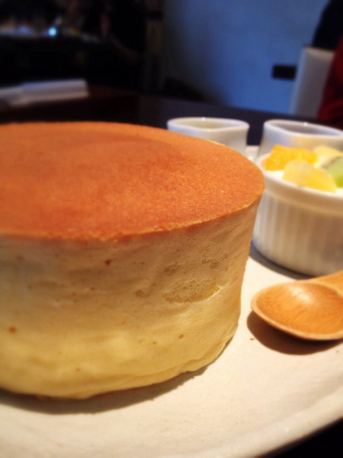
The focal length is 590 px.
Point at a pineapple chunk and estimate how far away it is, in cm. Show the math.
Location: (308, 176)
Edge pixels: (284, 168), (336, 186)
Apparent size = √((336 − 284)² + (186 − 168)²) = 55 px
Actual size ≈ 3.0 cm
Distance from the camera = focal length × actual size / apparent size = 590 × 3.0 / 55 = 32.2 cm
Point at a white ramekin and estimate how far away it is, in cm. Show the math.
Location: (213, 130)
Edge pixels: (168, 122), (246, 135)
Apparent size = √((246 − 168)² + (135 − 122)²) = 79 px
Actual size ≈ 5.2 cm
Distance from the camera = focal length × actual size / apparent size = 590 × 5.2 / 79 = 38.8 cm
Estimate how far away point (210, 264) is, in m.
0.244
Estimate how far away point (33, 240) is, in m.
0.218
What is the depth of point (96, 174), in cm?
24.6
